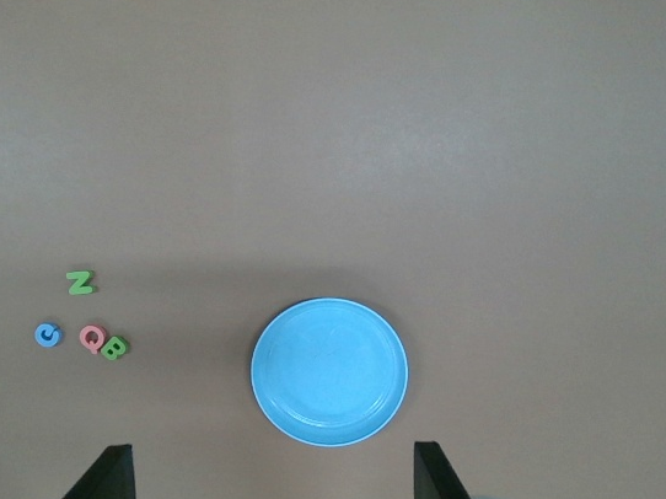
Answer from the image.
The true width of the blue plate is 19.6 cm.
